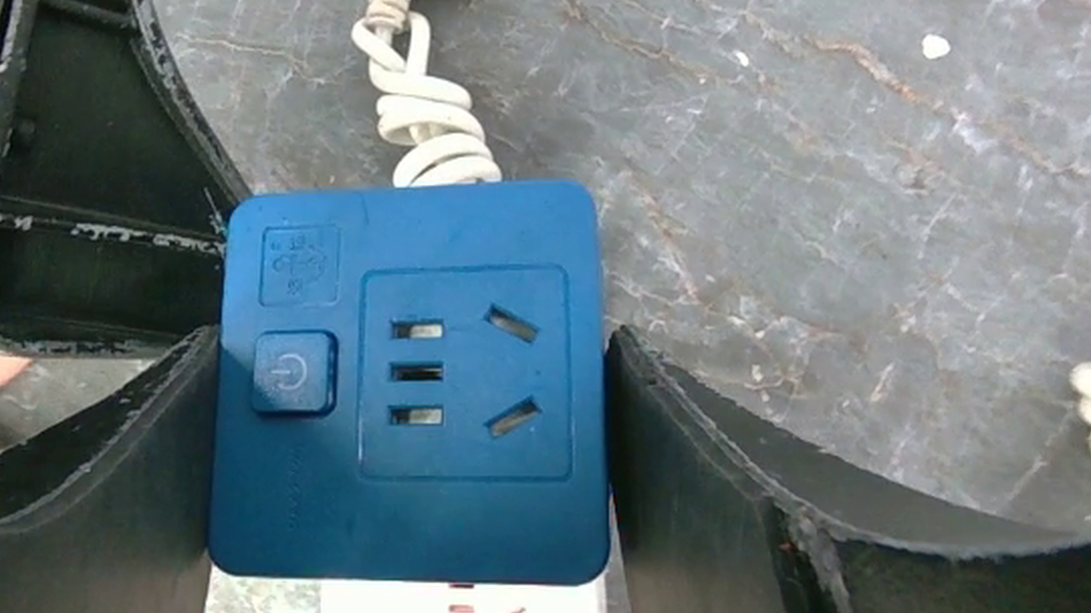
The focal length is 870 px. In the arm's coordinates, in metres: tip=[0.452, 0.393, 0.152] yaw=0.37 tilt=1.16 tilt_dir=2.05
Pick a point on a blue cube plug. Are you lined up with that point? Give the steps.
Blue cube plug: pixel (410, 468)
Spot straight below the gripper: (417, 342)
Error right in the picture ≈ 0.005 m
Error up in the picture ≈ -0.021 m
Picture right, in the arm's axes = (cos(yaw), sin(yaw)) = (cos(0.37), sin(0.37)) = (0.932, 0.362)
Picture up, in the arm's axes = (-sin(yaw), cos(yaw)) = (-0.362, 0.932)
Move = error right * picture right + error up * picture up = 0.005 * (0.932, 0.362) + (-0.021) * (-0.362, 0.932) = (0.012, -0.018) m
New position = tip + move = (0.452, 0.393) + (0.012, -0.018) = (0.464, 0.375) m
Distance to move = sqrt(0.012^2 + (-0.018)^2) = 0.022 m
Lined up (within 0.02 m)? 0.022 >= 0.02, so no
